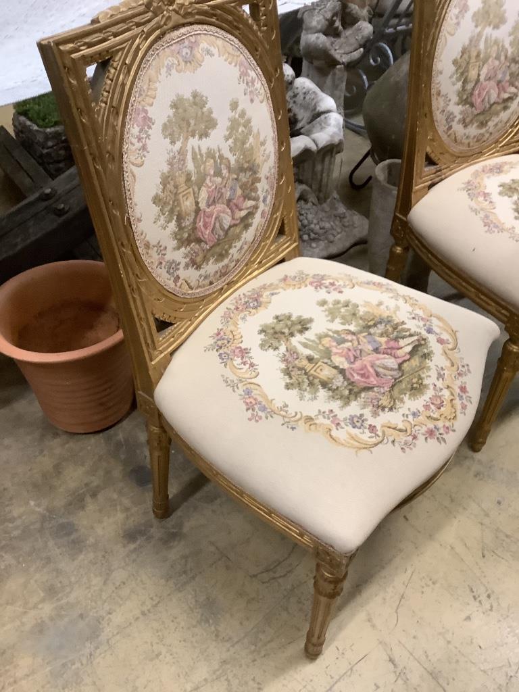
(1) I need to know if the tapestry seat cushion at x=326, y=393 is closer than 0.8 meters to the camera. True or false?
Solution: False.
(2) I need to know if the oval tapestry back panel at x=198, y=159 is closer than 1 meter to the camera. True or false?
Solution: False.
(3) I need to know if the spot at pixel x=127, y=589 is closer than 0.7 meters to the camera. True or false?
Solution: False.
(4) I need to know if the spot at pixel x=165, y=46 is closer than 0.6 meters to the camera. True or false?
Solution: False.
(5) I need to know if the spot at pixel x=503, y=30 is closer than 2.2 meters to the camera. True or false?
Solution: True.
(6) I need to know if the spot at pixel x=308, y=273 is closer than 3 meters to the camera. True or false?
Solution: True.
